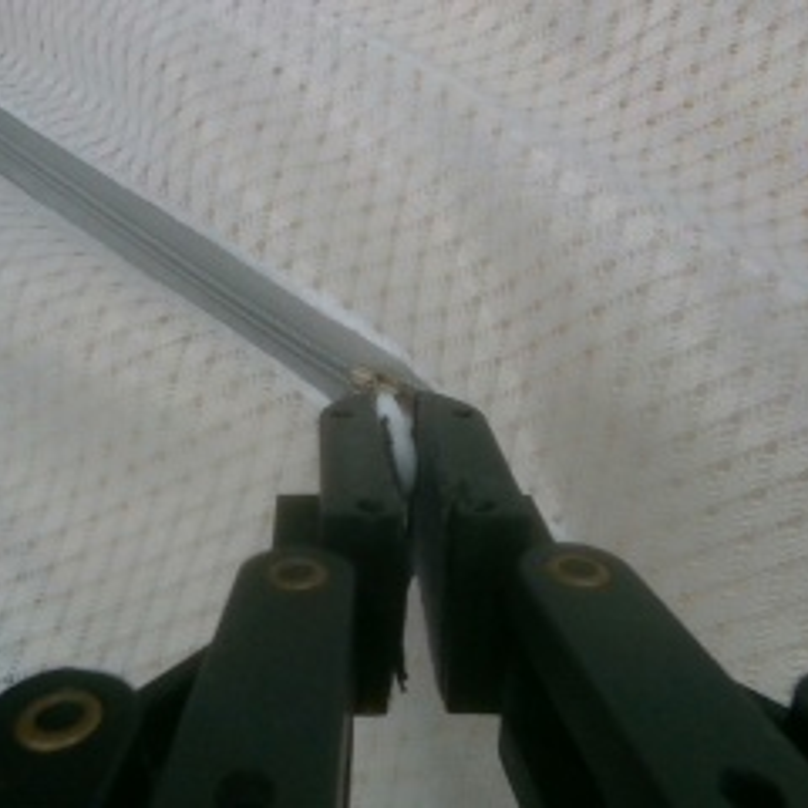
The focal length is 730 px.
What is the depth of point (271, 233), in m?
0.170
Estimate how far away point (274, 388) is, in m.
0.162
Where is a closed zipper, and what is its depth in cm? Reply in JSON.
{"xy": [106, 210], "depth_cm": 18.2}
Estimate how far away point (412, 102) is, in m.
0.165
